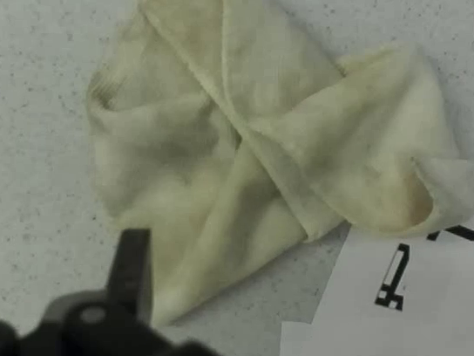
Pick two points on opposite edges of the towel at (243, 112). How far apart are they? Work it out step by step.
Real size ≈ 17.4 cm
Edge pixels: (94, 164), (420, 52)
Size in pixels = √((420 − 94)² + (164 − 52)²) = 345 px
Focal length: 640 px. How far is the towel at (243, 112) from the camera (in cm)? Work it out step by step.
Depth = focal length × real size / size in pixels = 640 × 17.4 / 345 = 32.3 cm
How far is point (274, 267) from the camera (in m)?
0.37
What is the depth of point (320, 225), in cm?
33.0
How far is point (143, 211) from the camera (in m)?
0.35
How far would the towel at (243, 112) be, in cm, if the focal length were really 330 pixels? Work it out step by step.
Depth = focal length × real size / size in pixels = 330 × 17.4 / 345 = 16.6 cm
